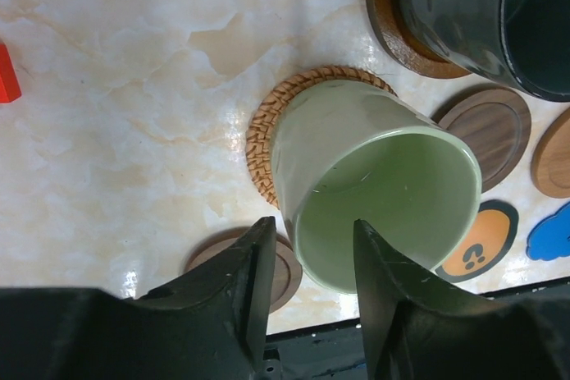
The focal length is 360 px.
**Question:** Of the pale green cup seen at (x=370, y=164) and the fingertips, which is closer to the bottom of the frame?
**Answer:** The fingertips are closer to the bottom edge than the pale green cup seen at (x=370, y=164).

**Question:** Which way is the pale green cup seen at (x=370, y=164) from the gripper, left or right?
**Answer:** Should be right.

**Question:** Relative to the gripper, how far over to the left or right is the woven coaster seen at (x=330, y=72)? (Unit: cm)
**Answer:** 1.1 cm right, roughly.

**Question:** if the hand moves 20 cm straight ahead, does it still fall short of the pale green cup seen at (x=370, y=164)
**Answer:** No.

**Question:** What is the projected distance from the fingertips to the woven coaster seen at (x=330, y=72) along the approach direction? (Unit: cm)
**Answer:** Close to 10.1 cm.

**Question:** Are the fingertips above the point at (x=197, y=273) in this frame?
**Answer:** Yes.

